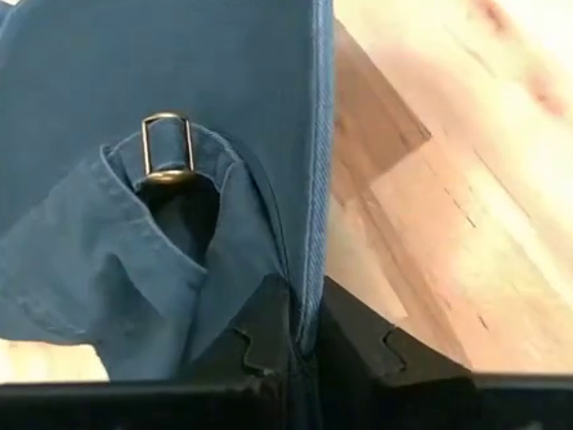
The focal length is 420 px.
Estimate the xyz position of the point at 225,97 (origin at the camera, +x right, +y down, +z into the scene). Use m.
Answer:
(-0.020, -0.039, 0.139)

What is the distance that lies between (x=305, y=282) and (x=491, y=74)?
0.110 meters

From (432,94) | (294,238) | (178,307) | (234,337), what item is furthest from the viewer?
(432,94)

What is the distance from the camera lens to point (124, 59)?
0.531 ft

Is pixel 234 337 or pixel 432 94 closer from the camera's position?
pixel 234 337

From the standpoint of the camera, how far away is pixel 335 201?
0.174m

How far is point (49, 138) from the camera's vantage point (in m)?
0.172

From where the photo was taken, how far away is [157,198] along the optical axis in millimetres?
142

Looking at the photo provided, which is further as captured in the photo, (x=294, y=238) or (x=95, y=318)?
(x=95, y=318)

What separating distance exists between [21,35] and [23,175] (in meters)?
0.059

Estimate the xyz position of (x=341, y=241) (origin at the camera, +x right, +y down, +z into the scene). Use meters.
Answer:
(0.022, 0.011, 0.170)

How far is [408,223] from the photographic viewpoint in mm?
158

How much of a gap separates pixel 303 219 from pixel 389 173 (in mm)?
77

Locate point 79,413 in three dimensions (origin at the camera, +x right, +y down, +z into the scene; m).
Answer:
(-0.017, 0.017, 0.033)

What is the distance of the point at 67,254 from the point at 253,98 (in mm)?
88

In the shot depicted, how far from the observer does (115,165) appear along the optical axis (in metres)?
0.144

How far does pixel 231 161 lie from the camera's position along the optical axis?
132 mm

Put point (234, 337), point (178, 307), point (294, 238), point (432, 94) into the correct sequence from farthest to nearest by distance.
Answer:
point (432, 94)
point (178, 307)
point (294, 238)
point (234, 337)

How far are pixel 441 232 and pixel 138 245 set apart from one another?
106 mm

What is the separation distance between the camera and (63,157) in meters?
0.172

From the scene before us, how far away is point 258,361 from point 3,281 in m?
0.145

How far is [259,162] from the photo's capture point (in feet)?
0.414
